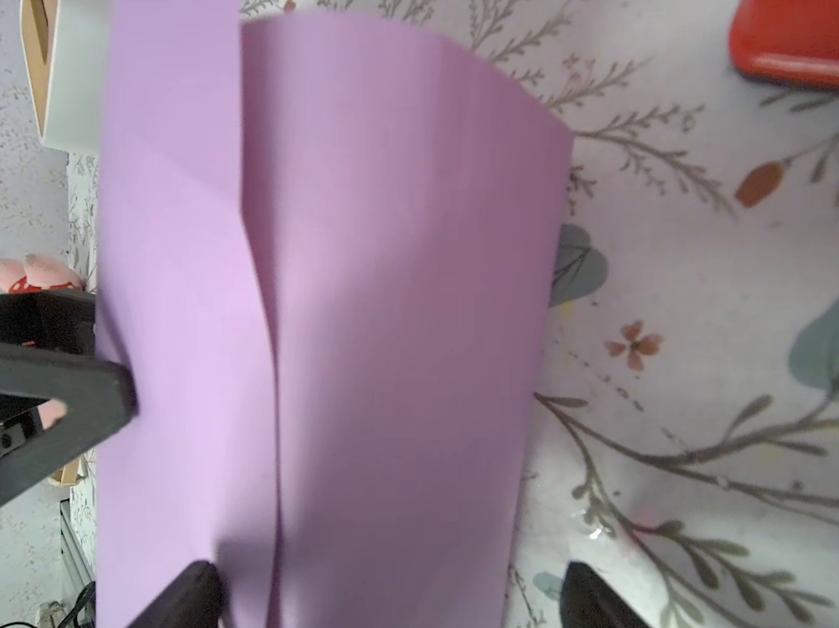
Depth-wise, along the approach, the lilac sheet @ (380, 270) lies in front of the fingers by 0.2 inches.
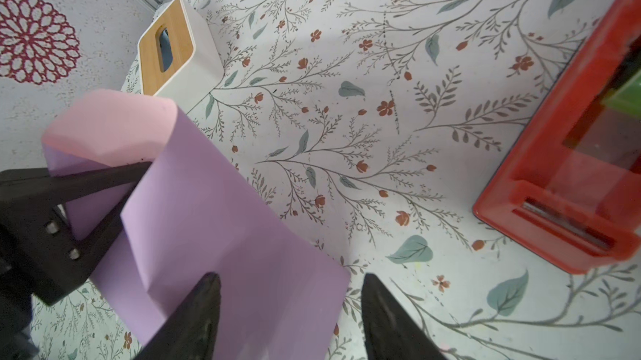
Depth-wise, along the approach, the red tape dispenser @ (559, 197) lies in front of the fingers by 1.4 inches.
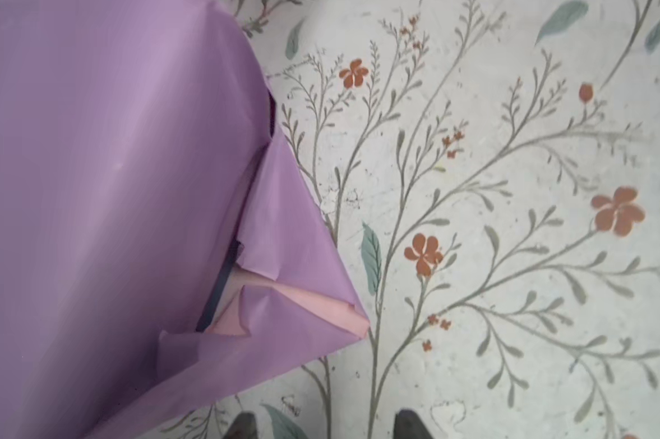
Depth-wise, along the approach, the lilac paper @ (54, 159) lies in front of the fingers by 1.0 inches.
